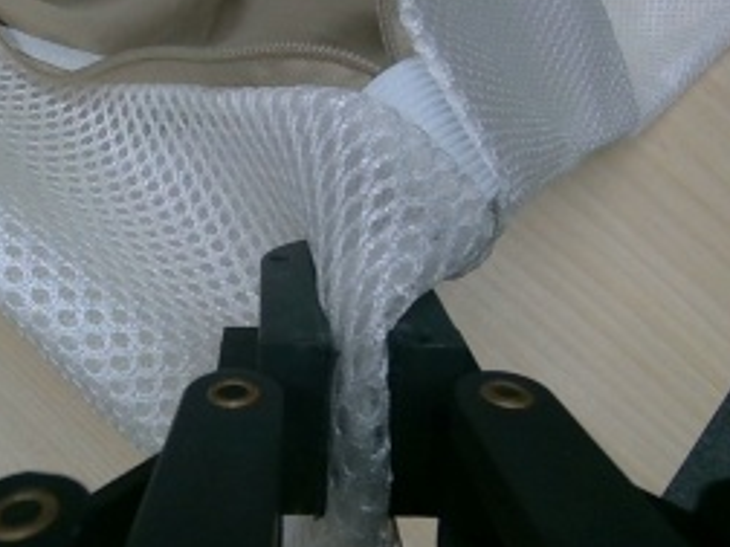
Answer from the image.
1. Looking at this photo, what's the depth of the surface at 685,287?
313 mm.
2. Along the viewing direction, how far away is the surface at 528,371?
286 mm.
3. How far does the camera sit from the surface at 375,441?
82 mm.
4. I'd like to know the distance between the surface at 528,371 and the surface at 360,476.
216 mm.
